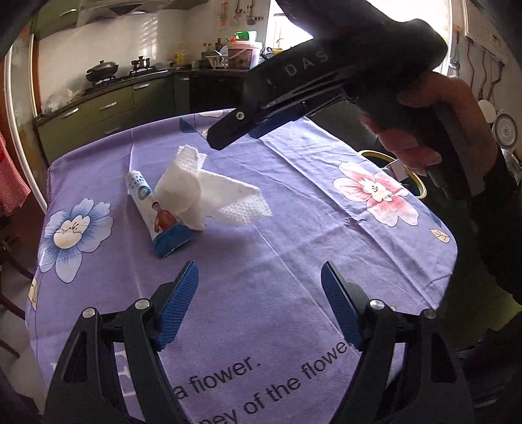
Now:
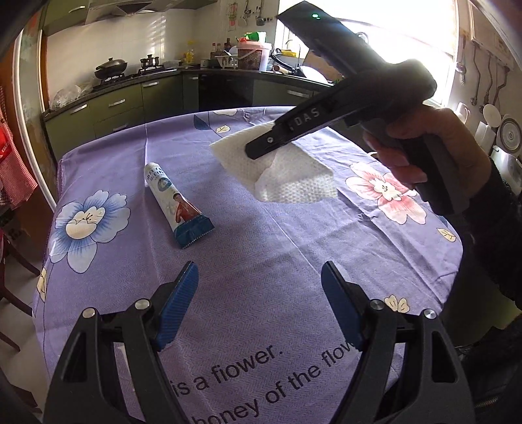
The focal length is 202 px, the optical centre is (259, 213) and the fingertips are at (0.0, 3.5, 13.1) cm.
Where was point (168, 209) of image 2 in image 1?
[148, 218]
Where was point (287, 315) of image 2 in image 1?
[266, 327]
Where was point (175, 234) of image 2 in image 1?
[154, 244]
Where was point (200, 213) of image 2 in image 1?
[178, 221]
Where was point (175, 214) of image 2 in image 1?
[153, 224]
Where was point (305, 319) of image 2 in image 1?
[284, 331]
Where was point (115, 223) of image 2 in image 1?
[99, 233]
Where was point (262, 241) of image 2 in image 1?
[241, 249]
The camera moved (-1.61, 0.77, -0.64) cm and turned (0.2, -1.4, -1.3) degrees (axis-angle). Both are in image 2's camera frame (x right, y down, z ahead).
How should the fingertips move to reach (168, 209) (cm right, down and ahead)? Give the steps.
Same point in image 1: (148, 218)
Lens distortion: too large to triangulate
Depth by eye: about 19.8 cm
Right of the camera: about -9.6 cm
Down from the camera: about -0.4 cm
From the fingertips = (right, down, depth) - fingertips = (-9.6, -0.4, 19.8) - (0.0, 3.5, 13.1) = (-9.6, -3.9, 6.7) cm
Between the fingers? no
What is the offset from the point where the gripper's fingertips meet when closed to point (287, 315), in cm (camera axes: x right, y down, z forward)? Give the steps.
Same point in image 1: (266, 327)
Lens distortion: too large to triangulate
Depth by eye: about 14.4 cm
Right of the camera: about 2.3 cm
Down from the camera: about 8.1 cm
From the fingertips = (right, down, depth) - fingertips = (2.3, 8.1, 14.4) - (0.0, 3.5, 13.1) = (2.3, 4.6, 1.3) cm
Between the fingers? no
